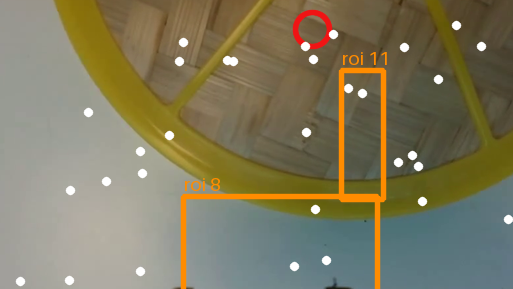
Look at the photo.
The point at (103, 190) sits 23.0 centimetres from the camera.
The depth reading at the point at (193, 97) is 21.2 centimetres.
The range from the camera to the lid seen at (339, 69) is 20.7 centimetres.
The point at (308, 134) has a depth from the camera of 21.2 centimetres.
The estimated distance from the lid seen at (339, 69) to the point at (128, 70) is 7.4 centimetres.
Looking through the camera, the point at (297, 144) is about 21.3 centimetres away.
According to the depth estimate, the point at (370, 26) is 20.3 centimetres from the camera.
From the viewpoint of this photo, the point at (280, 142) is 21.3 centimetres away.
